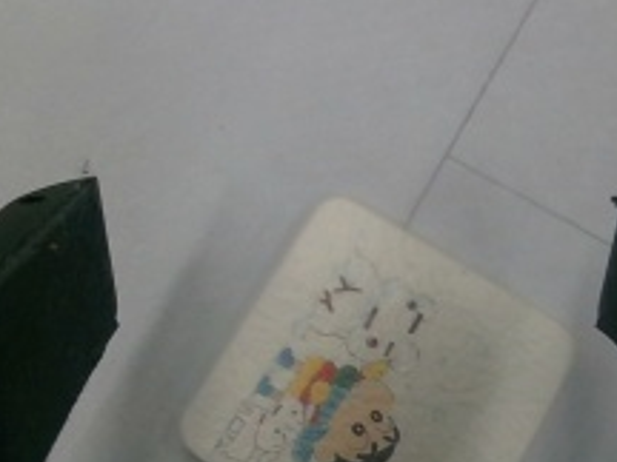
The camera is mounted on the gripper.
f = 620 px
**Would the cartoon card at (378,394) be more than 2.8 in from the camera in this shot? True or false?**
True.

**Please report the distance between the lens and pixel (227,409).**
4.4 in.

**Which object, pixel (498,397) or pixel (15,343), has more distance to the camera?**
Pixel (498,397).

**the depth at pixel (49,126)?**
5.2 in.

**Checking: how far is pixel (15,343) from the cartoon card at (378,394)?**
2.5 in.

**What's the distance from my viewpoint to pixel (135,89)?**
5.3 in.

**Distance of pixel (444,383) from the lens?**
4.4 in.

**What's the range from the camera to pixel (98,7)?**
5.5 in.

